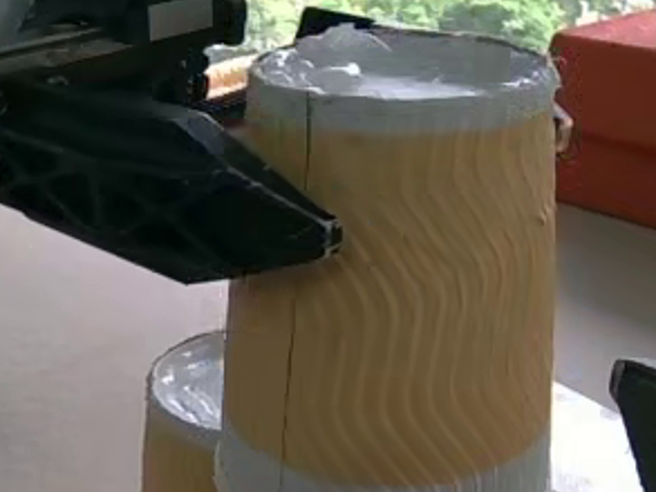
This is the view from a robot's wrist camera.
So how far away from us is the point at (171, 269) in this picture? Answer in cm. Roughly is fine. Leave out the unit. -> 15
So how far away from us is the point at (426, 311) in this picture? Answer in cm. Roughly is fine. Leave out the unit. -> 14
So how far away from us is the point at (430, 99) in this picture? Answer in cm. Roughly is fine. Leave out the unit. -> 13
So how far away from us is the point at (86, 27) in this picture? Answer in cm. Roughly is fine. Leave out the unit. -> 18
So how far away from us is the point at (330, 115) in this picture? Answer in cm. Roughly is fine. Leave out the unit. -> 13
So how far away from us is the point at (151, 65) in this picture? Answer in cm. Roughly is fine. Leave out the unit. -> 19
